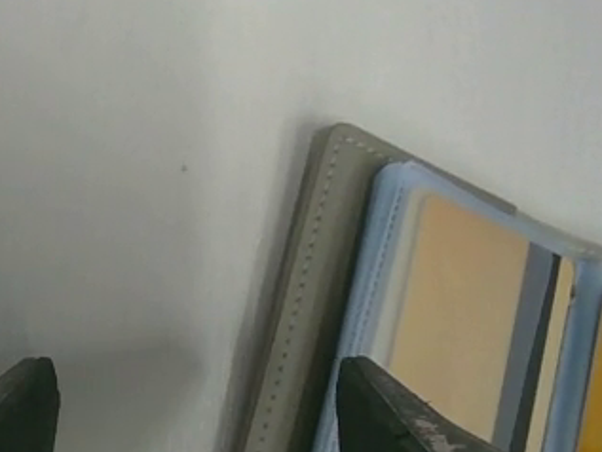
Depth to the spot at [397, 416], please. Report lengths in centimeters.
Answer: Approximately 11.1 cm.
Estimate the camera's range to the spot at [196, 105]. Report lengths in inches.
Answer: Approximately 6.7 in.
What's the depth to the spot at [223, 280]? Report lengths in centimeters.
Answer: Approximately 16.8 cm.
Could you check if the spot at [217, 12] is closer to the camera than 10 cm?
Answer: No.
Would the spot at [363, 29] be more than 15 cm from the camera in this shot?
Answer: Yes.
